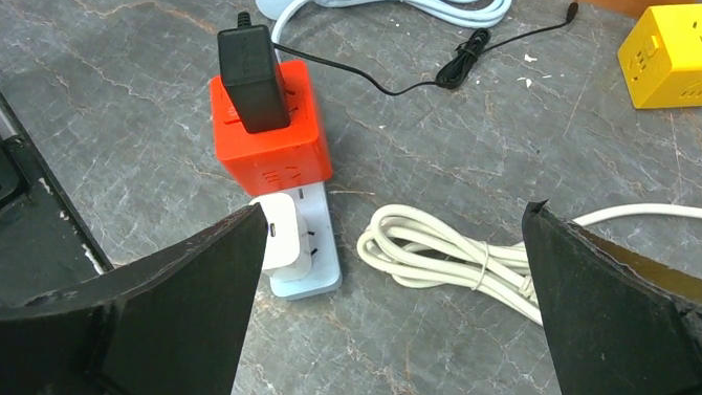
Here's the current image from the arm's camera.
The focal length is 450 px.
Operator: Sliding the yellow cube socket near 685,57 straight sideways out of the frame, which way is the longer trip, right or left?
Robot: left
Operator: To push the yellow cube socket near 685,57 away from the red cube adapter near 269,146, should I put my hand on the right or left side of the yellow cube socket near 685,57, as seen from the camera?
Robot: left
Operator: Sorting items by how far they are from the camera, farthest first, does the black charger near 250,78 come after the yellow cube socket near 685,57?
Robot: yes
